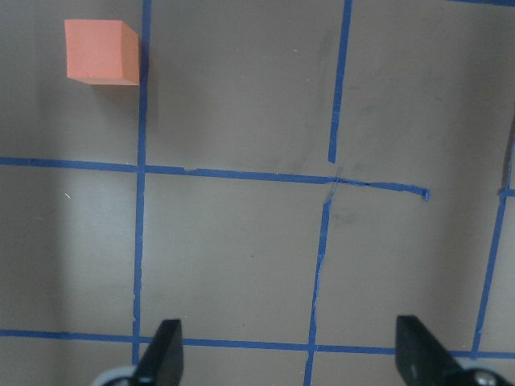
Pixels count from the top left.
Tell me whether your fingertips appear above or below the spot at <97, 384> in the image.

above

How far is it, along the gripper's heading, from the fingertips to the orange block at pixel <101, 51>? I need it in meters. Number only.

0.260

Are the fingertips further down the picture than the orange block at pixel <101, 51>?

yes

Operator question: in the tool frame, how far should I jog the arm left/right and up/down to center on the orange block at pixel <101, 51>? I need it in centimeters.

left 18.4, up 18.5

